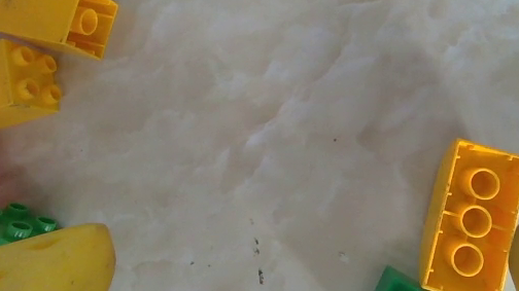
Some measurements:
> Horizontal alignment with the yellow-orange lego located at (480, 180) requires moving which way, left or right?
Right, as far as I can tell.
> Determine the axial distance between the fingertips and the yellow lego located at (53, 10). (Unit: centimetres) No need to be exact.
Looks like 11 cm.
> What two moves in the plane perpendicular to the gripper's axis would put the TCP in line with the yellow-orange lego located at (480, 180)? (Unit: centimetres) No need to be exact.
It's 7 cm to the right and 4 cm down.
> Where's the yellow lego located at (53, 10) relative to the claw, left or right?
Left for the yellow lego located at (53, 10).
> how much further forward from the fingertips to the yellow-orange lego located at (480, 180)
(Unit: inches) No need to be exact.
Around 3 in to go.
